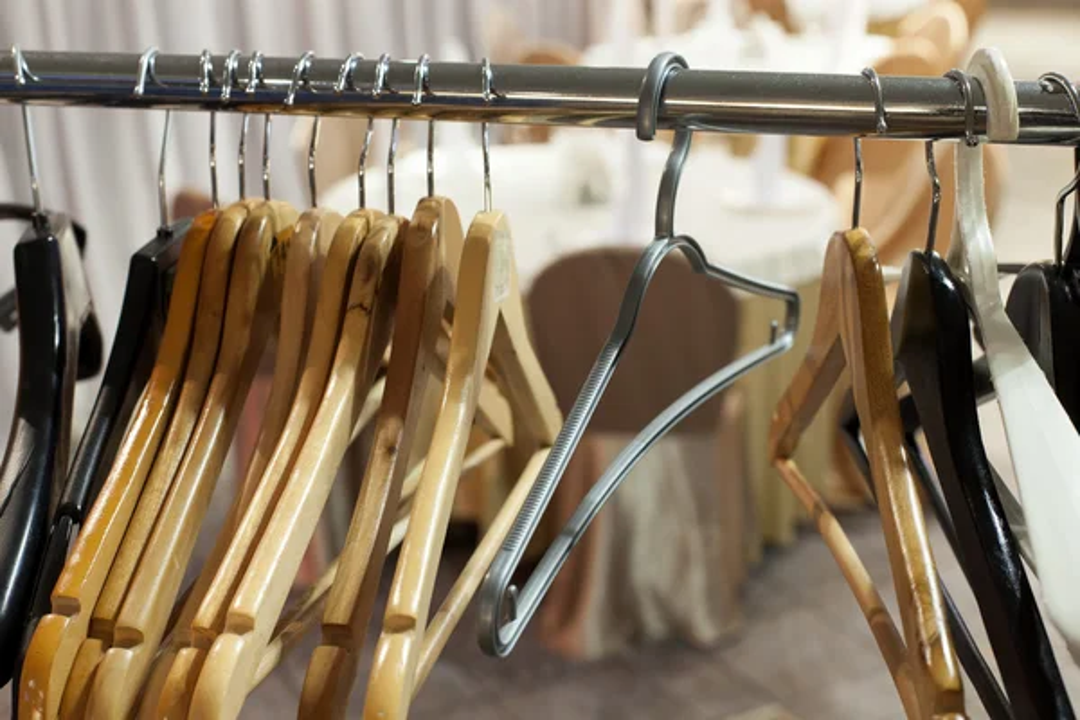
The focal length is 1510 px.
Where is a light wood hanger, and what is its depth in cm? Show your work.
Position in the image: (891, 474)
Edges: (830, 240), (924, 715)
Apparent span = √((924 - 830)² + (715 - 240)²) = 484 px
Physical span ≈ 20.0 cm
Depth = focal length · physical span / apparent span = 1510 · 20.0 / 484 = 62.4 cm
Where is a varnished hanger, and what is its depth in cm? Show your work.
Position in the image: (202, 449)
Edges: (116, 713), (256, 54)
Apparent span = √((256 - 116)² + (713 - 54)²) = 674 px
Physical span ≈ 28.8 cm
Depth = focal length · physical span / apparent span = 1510 · 28.8 / 674 = 64.5 cm
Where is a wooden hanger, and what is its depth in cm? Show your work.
Position in the image: (387, 454)
Edges: (323, 717), (445, 202)
Apparent span = √((445 - 323)² + (717 - 202)²) = 529 px
Physical span ≈ 22.0 cm
Depth = focal length · physical span / apparent span = 1510 · 22.0 / 529 = 62.8 cm
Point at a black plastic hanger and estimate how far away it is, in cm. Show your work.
Position in the image: (967, 481)
Edges: (929, 152), (1026, 713)
Apparent span = √((1026 - 929)² + (713 - 152)²) = 569 px
Physical span ≈ 22.3 cm
Depth = focal length · physical span / apparent span = 1510 · 22.3 / 569 = 59.2 cm
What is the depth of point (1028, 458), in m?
0.570
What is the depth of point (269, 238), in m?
0.686
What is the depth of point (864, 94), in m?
0.621
